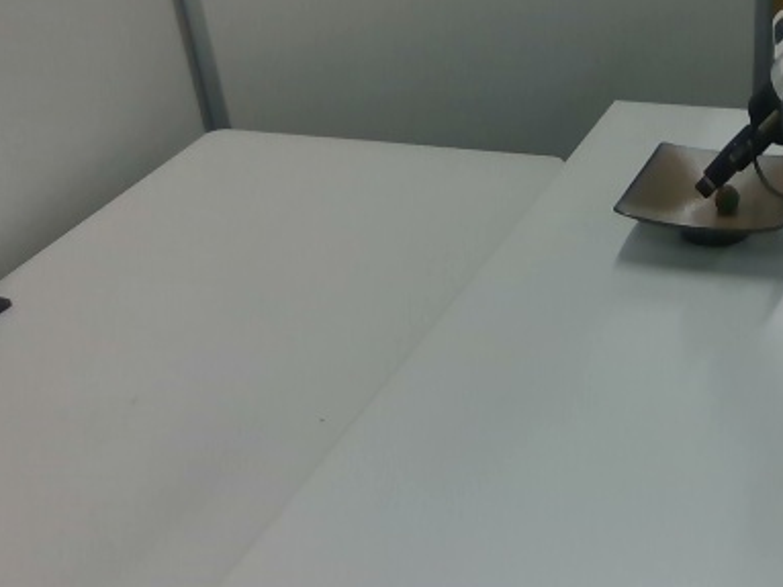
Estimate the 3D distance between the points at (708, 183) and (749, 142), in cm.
8.6
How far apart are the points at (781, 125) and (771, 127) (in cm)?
1.3
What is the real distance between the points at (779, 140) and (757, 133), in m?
0.026
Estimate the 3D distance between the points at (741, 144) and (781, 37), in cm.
12.2
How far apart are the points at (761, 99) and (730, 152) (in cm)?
6.6
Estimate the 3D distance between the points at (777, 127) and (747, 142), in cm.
4.4
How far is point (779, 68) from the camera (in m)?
1.351
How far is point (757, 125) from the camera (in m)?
1.402
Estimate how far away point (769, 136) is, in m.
1.402
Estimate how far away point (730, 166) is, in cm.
142.1
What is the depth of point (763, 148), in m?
1.438
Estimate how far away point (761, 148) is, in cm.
143.9
